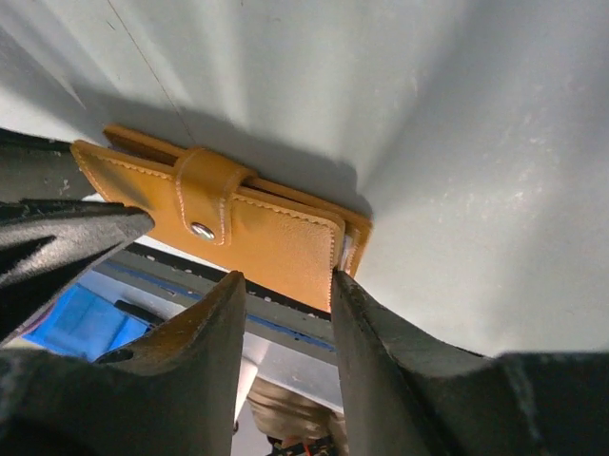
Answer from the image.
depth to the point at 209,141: 5.3 inches
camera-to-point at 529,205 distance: 4.0 inches
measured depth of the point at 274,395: 34.7 inches
